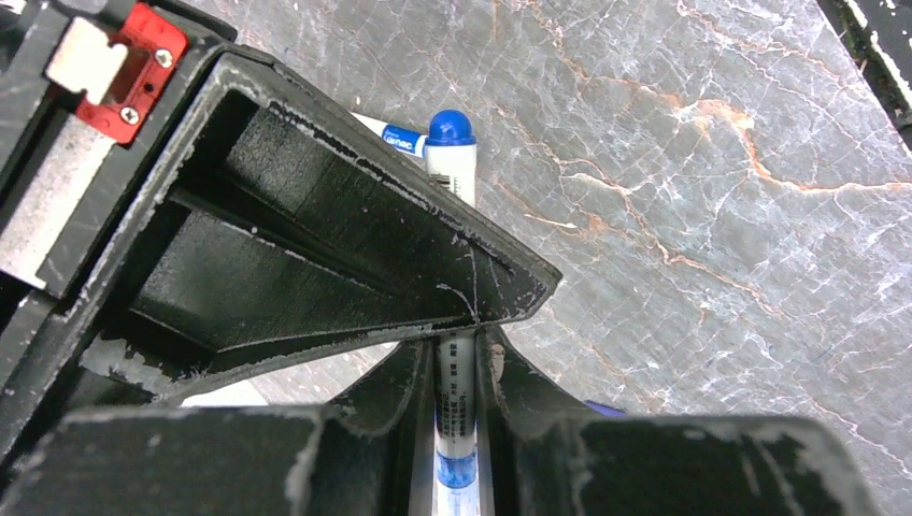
Right now, the blue cap at 451,126 is 7 centimeters from the gripper tips.
